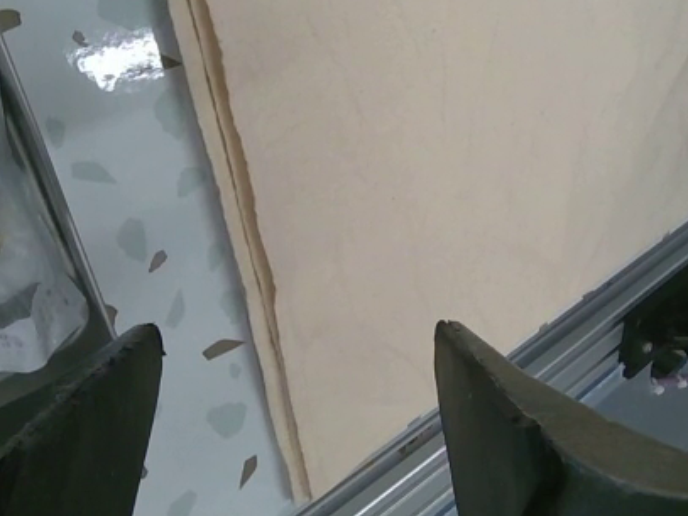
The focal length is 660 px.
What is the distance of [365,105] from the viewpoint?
0.830 ft

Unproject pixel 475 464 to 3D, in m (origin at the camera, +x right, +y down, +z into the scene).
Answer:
(0.022, 0.034, 0.112)

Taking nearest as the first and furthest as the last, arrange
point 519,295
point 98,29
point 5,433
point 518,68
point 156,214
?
point 5,433 < point 98,29 < point 156,214 < point 518,68 < point 519,295

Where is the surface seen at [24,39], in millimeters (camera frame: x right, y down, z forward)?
(-86, -59, 173)

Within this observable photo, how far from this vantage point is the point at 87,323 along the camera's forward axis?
222 mm

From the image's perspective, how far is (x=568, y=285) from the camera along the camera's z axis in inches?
16.86

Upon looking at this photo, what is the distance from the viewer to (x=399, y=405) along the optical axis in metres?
0.361

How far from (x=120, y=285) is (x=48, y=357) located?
0.119ft

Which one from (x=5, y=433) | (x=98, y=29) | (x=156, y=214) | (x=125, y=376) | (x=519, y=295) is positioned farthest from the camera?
(x=519, y=295)

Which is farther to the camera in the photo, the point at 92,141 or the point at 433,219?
the point at 433,219

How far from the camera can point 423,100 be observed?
0.272 metres

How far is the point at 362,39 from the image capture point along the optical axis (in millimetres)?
238

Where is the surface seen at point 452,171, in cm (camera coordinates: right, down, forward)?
(5.0, -4.0, 30.3)

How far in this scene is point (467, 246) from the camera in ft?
1.104

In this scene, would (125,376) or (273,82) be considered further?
(273,82)

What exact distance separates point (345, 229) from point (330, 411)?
99mm

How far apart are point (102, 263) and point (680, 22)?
346 millimetres

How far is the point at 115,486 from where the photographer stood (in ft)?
0.376

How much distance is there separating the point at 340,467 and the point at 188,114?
212 mm

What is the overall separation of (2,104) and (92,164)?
32 millimetres

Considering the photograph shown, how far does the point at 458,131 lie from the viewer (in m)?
0.293

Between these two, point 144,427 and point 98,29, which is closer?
point 144,427

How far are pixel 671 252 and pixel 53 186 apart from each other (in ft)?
1.569
